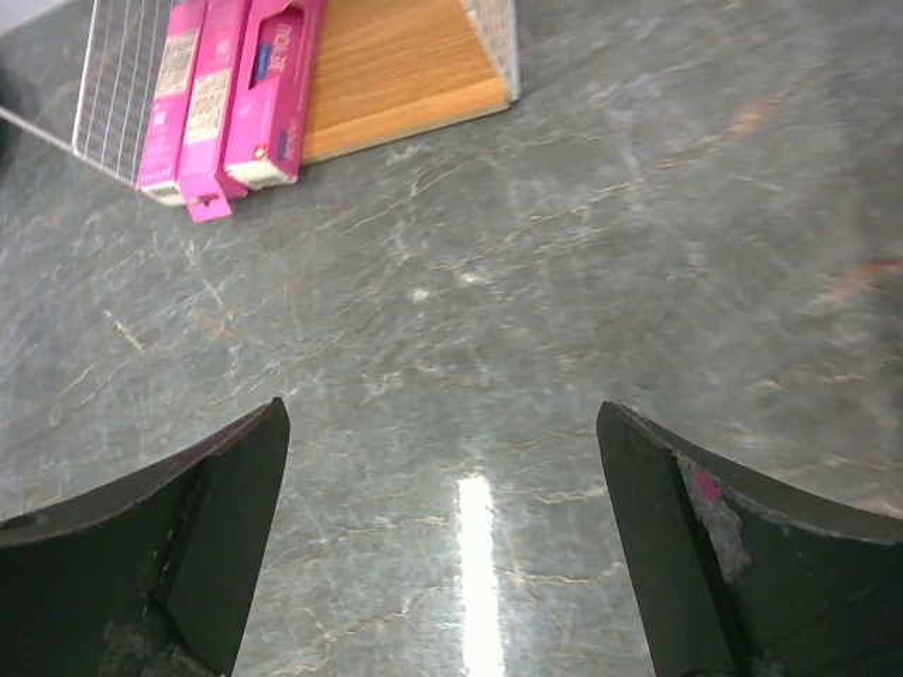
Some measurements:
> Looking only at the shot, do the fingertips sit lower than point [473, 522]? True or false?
False.
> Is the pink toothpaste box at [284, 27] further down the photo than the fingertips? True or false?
False.
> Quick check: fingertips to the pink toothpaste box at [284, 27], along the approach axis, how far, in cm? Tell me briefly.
34.4 cm forward.
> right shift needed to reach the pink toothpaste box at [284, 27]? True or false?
false
